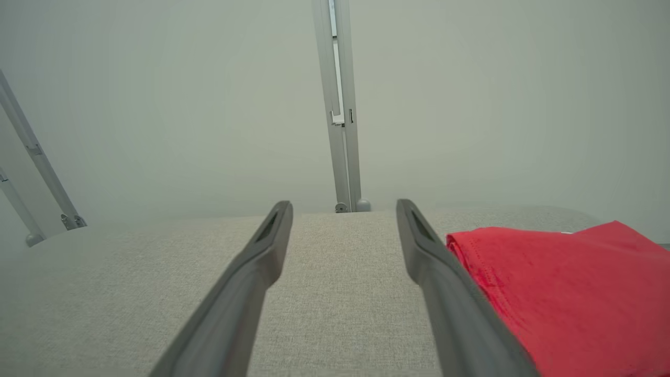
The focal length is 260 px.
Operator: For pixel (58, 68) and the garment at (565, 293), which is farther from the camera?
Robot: Pixel (58, 68).
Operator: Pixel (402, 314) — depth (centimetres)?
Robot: 25.1 cm.
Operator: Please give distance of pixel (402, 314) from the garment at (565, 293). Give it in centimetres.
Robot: 13.4 cm.
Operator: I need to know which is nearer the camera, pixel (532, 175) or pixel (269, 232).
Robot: Pixel (269, 232).
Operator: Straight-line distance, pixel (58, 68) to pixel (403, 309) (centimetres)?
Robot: 105.9 cm.
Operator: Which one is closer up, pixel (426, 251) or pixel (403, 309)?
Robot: Pixel (426, 251).
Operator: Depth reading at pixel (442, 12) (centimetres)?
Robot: 55.0 cm.
